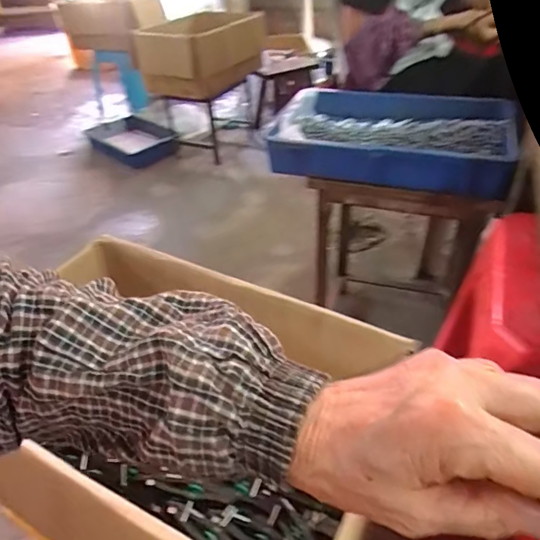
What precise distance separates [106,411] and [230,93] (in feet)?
7.03

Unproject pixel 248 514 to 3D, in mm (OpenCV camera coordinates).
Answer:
(-25, 279, 506)

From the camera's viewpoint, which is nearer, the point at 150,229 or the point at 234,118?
the point at 150,229

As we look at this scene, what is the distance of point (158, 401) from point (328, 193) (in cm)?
69.5

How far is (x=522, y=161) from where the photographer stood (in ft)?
2.25

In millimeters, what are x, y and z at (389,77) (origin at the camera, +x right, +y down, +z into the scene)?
(300, -482, 1108)

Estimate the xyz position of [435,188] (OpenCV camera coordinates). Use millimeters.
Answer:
(291, -143, 778)

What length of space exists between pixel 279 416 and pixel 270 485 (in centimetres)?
38.5

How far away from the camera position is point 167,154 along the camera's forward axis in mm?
2127

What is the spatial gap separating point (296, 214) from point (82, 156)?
4.666 feet

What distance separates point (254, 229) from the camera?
1.70 meters

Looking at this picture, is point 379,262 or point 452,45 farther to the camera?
point 379,262

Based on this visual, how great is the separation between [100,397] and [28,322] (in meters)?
0.06

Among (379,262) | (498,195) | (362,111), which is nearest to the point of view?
(498,195)

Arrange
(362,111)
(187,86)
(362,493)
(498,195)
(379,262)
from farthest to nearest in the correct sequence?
(187,86)
(379,262)
(362,111)
(498,195)
(362,493)

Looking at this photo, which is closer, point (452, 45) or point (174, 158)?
point (452, 45)

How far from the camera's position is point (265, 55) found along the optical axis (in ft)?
6.98

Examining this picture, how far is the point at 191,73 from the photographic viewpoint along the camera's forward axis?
1.78 m

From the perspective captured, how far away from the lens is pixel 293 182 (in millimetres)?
1607

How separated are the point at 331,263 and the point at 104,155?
1563 millimetres

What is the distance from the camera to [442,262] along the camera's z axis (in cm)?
129.0

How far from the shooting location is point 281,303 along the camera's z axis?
1.755 ft

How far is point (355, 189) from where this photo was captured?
2.744ft
